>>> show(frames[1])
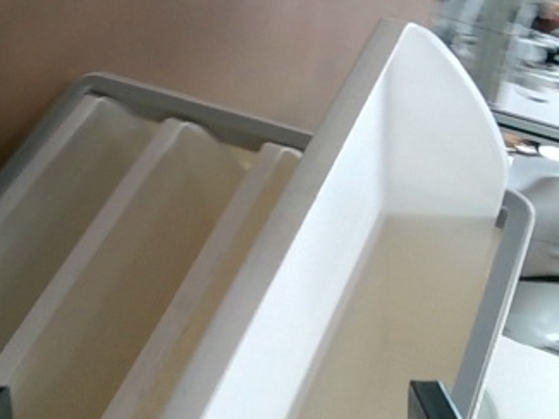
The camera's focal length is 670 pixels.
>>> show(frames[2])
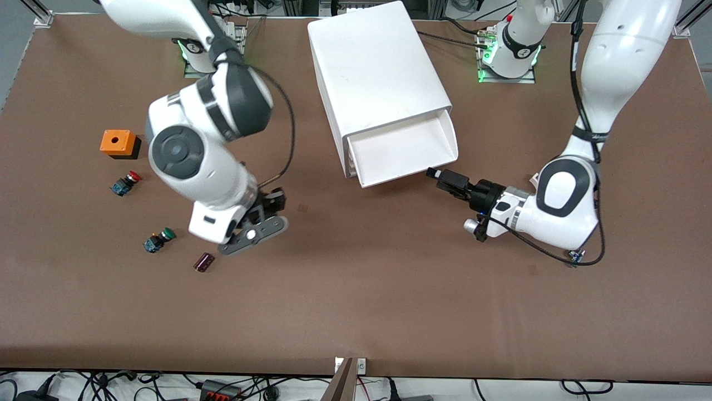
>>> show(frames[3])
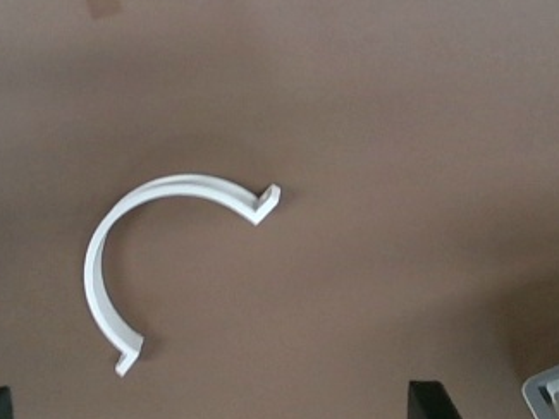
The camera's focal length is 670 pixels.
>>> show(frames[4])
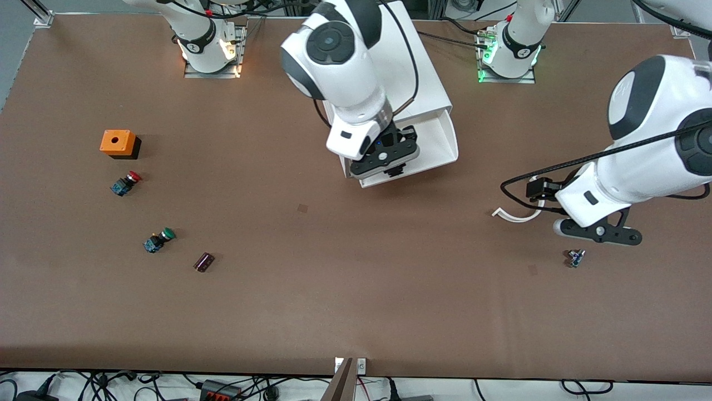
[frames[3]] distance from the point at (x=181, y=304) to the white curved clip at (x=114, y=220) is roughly 9.2 centimetres
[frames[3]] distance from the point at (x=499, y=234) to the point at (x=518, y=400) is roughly 15.2 centimetres
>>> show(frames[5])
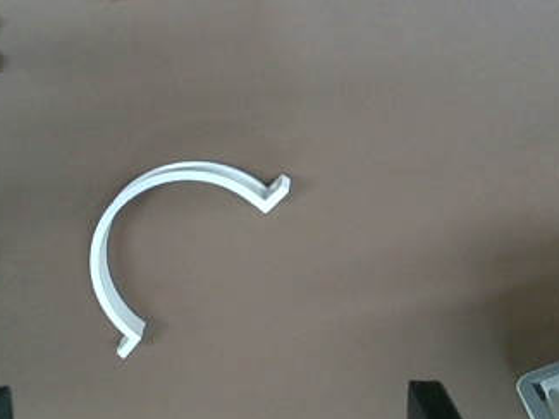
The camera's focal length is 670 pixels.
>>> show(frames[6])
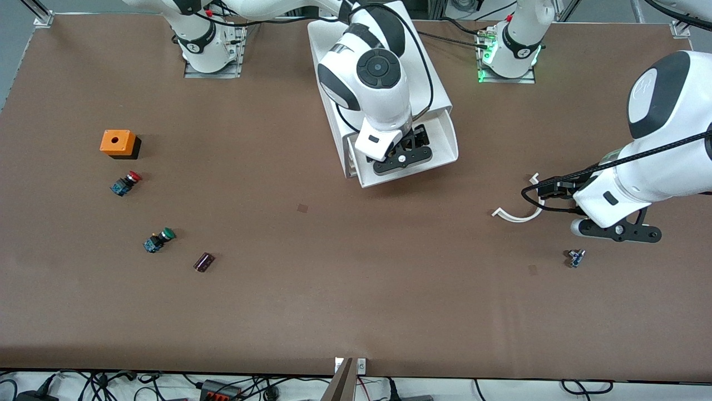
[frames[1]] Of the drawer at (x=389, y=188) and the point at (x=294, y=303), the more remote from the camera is the drawer at (x=389, y=188).
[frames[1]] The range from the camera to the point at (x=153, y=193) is 37.6 centimetres.
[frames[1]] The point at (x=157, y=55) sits 50.7 centimetres from the camera.
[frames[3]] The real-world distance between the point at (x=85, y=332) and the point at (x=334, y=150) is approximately 25.4 centimetres.
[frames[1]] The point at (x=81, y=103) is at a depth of 41.3 centimetres.
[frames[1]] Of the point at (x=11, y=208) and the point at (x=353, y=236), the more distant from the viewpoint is the point at (x=11, y=208).
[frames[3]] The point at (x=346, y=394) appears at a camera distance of 57.5 centimetres.
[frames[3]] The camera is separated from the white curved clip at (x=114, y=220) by 50.6 centimetres.
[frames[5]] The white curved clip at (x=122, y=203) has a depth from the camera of 50.4 centimetres.
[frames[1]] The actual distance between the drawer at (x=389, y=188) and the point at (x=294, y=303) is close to 10.6 centimetres.
